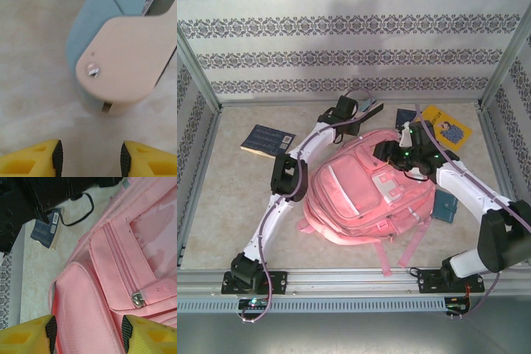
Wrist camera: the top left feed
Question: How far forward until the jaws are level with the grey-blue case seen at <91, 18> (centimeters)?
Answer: 2.9

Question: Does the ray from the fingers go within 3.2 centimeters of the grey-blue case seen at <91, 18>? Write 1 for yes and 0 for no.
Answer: 0

